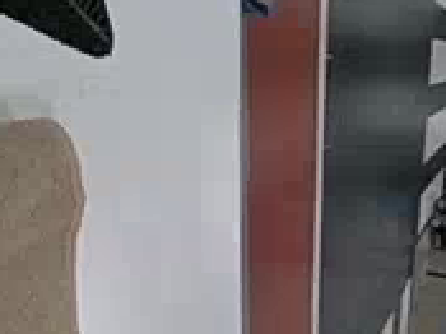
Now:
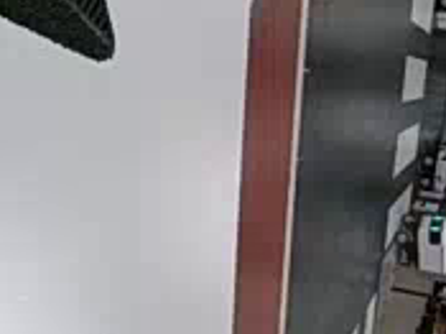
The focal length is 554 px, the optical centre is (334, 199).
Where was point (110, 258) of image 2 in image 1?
[102, 228]
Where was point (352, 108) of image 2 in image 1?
[378, 93]
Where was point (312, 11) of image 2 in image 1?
out of view
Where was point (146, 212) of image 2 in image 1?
[137, 183]
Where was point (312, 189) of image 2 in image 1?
[340, 176]
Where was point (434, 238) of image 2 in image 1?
out of view
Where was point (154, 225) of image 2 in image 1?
[147, 196]
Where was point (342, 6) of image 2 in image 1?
out of view
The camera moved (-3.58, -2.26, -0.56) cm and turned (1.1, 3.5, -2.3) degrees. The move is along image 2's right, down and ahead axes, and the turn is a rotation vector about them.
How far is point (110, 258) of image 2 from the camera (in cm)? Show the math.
Match in image 1: (102, 228)
Lens distortion: small
With the camera's turn undone = (102, 228) rotated by (-1.1, -3.5, 2.3) degrees = (60, 229)
Disparity in x = 60 - 110 = -50 px
Pixels from centre = 60 - 334 = -274 px
Depth = (focal length × move right - pixels from centre × move ahead) / disparity = (554 × (-3.58) - (-274) × (-0.56)) / (-50) = (-1983.32 - 153.44) / (-50) = -2136.76 / (-50) = 42.7 cm
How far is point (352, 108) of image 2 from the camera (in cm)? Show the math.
Match in image 1: (378, 93)
Lens distortion: small
With the camera's turn undone = (378, 93) rotated by (-1.1, -3.5, 2.3) degrees = (348, 105)
Disparity in x = 348 - 352 = -4 px, too small to triangulate
Depth by eye ≈ 457.8 cm
